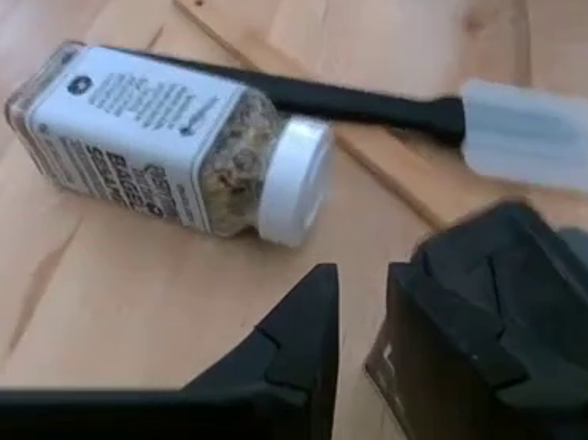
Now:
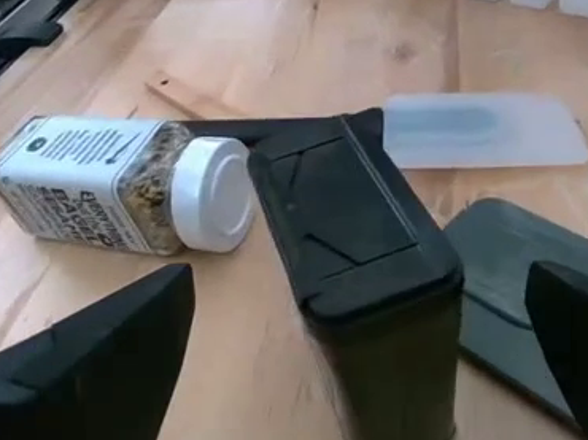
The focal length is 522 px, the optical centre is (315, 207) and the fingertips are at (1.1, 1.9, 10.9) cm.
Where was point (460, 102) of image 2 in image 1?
[541, 106]
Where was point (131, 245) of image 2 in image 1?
[186, 221]
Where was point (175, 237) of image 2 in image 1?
[247, 225]
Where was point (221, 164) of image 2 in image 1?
[319, 157]
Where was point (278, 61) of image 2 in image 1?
[330, 1]
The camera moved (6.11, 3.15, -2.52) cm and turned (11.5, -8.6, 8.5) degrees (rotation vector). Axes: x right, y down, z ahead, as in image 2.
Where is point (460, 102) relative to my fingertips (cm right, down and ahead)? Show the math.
Match in image 1: (541, 106)
Lens distortion: small
Corrected for the turn = (541, 106) rotated by (-11.5, 8.6, -8.5) degrees = (623, 168)
Parallax in x = 623 - 460 = 163 px
Pixels from centre = 623 - 315 = 308 px
Depth = (focal length · move right - pixels from centre · move ahead) / parallax = (522 · 6.11 - 308 · (-2.52)) / 163 = (3189.42 - (-776.16)) / 163 = 3965.58 / 163 = 24.3 cm
Right of the camera = (x - centre x) · depth / focal length = (460 - 315) · 24.3 / 522 = 6.8 cm
Down from the camera = (y - centre y) · depth / focal length = (102 - 207) · 24.3 / 522 = -4.9 cm
From the fingertips = (right, down, depth) - fingertips = (6.8, -4.9, 24.3) - (1.1, 1.9, 10.9) = (5.7, -6.8, 13.4) cm
Between the fingers? no
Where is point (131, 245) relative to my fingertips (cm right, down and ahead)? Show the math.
Match in image 1: (186, 221)
Lens distortion: small
Corrected for the turn = (186, 221) rotated by (-11.5, 8.6, -8.5) degrees = (276, 339)
Parallax in x = 276 - 131 = 145 px
Pixels from centre = 276 - 315 = -39 px
Depth = (focal length · move right - pixels from centre · move ahead) / parallax = (522 · 6.11 - (-39) · (-2.52)) / 145 = (3189.42 - 98.28) / 145 = 3091.14 / 145 = 21.3 cm
Right of the camera = (x - centre x) · depth / focal length = (131 - 315) · 21.3 / 522 = -7.5 cm
Down from the camera = (y - centre y) · depth / focal length = (245 - 207) · 21.3 / 522 = 1.6 cm
From the fingertips = (right, down, depth) - fingertips = (-7.5, 1.6, 21.3) - (1.1, 1.9, 10.9) = (-8.6, -0.3, 10.4) cm
Between the fingers? no
